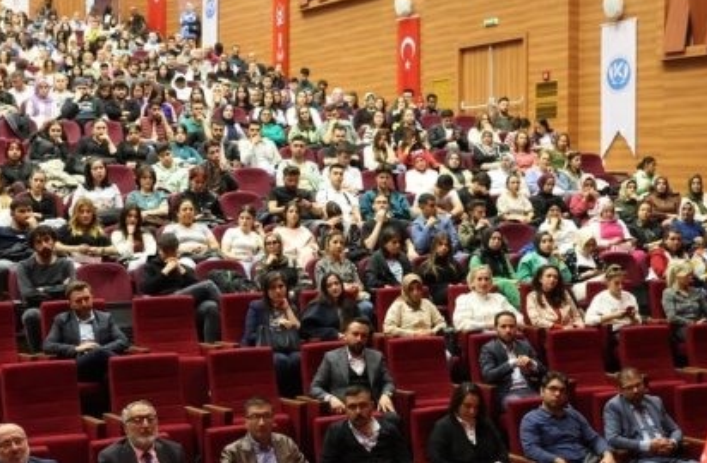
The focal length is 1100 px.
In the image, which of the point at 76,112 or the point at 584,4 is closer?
the point at 76,112

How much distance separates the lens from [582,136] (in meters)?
11.9

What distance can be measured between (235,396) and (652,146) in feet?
23.3

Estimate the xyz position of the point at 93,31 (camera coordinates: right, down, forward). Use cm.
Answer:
(-340, -260, 1472)

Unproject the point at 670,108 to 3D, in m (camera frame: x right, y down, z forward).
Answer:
(3.15, -1.21, 10.93)

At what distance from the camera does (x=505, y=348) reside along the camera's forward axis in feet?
18.7

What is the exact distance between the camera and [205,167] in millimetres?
8035

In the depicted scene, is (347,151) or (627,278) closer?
(627,278)

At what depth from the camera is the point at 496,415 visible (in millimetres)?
5575

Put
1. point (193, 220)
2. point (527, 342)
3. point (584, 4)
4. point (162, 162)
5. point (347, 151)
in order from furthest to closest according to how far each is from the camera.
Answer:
point (584, 4)
point (347, 151)
point (162, 162)
point (193, 220)
point (527, 342)

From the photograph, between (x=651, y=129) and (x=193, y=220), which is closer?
(x=193, y=220)

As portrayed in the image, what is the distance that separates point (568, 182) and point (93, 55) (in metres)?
6.52

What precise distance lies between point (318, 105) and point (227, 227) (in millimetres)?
5223

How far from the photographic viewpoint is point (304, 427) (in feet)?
16.9

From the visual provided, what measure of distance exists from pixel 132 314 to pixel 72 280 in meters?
0.36

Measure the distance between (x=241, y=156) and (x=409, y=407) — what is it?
457cm

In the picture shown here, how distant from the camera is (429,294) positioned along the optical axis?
6858 mm

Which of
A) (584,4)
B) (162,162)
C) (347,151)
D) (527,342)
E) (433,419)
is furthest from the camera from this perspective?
(584,4)

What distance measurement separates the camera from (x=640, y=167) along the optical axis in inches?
408

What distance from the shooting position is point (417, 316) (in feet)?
20.4

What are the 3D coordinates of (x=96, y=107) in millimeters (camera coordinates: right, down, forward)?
(-2223, -1069, 9687)

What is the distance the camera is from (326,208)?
7.76 meters

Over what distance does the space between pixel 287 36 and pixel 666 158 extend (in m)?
7.30
